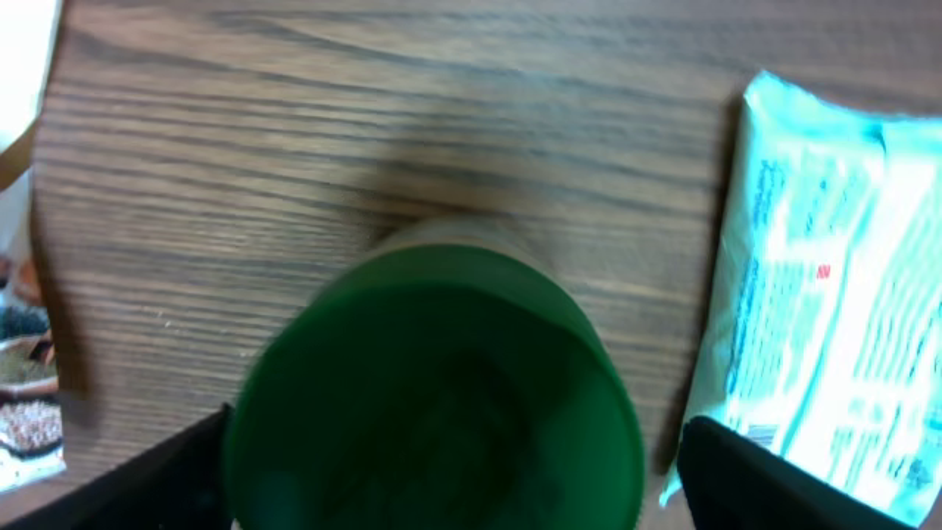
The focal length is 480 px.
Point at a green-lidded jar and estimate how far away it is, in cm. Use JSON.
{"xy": [436, 412], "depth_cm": 6.4}
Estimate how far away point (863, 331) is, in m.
0.131
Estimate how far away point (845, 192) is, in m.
0.121
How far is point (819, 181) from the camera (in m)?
0.122
